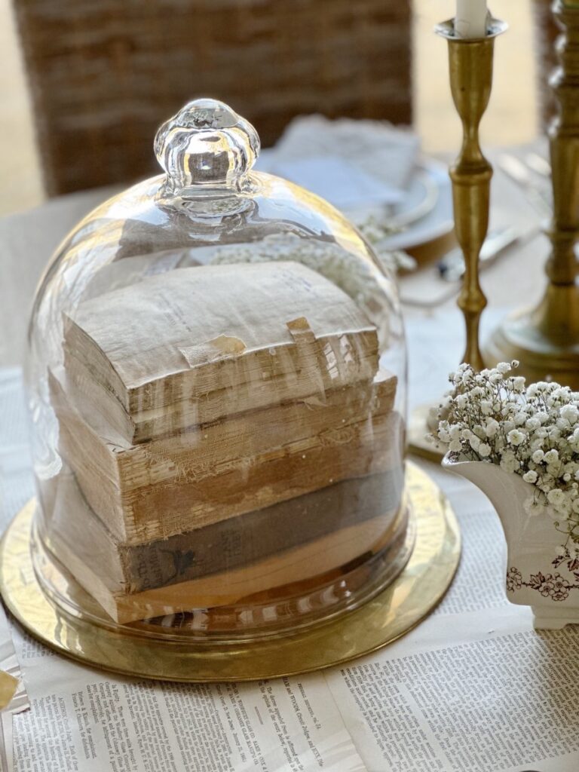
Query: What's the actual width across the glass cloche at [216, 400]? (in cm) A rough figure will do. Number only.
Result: 24
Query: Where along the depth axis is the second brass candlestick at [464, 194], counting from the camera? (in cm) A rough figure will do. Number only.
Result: 115
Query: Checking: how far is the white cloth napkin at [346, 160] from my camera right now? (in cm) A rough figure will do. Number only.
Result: 156
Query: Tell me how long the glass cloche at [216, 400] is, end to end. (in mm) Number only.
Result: 354
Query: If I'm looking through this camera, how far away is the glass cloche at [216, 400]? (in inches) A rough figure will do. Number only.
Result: 40
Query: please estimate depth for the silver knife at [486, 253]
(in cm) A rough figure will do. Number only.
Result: 149
